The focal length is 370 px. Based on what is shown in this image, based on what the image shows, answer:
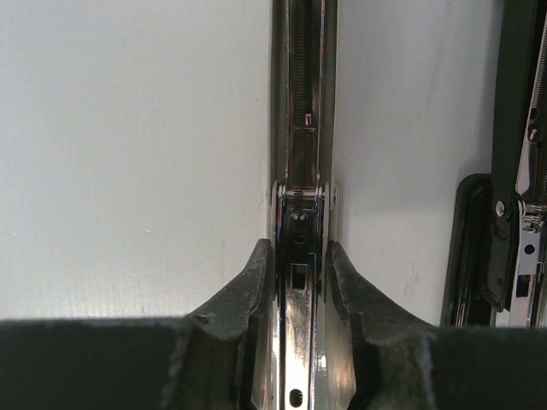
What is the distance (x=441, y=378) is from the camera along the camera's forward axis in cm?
2.9

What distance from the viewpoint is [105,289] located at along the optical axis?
0.178m

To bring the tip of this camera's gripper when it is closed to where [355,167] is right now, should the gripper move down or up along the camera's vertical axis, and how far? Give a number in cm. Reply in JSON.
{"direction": "up", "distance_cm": 3.3}

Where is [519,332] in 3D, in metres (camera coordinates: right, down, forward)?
(0.022, 0.012, 0.031)

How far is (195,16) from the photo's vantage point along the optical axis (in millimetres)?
143

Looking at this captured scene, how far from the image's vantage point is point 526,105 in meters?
0.121

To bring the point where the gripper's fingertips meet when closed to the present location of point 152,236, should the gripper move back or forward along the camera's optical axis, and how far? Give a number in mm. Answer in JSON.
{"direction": "forward", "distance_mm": 20}

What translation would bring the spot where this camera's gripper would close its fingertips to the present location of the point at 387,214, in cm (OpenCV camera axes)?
(3.9, -1.3, 1.0)

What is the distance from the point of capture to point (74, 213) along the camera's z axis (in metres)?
0.168

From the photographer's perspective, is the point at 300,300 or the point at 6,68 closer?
the point at 300,300

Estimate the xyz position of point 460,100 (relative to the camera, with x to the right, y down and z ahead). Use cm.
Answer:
(7.7, -4.3, 14.4)

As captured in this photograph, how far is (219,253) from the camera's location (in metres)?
0.169

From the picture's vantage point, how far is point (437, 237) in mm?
160

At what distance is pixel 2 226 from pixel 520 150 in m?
0.216

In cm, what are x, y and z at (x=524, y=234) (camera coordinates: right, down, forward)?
(9.4, 1.1, 12.9)

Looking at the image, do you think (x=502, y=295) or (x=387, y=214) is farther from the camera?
(x=387, y=214)

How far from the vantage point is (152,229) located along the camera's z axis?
16.8 cm

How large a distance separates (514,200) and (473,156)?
0.096 feet

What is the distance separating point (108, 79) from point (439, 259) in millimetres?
160

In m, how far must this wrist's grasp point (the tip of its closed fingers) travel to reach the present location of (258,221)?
0.025

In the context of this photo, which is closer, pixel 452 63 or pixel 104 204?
pixel 452 63

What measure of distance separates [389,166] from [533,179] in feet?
0.176

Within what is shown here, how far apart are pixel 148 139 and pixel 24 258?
82 millimetres

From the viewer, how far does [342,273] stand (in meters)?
0.103

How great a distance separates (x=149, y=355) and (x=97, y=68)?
0.486 feet
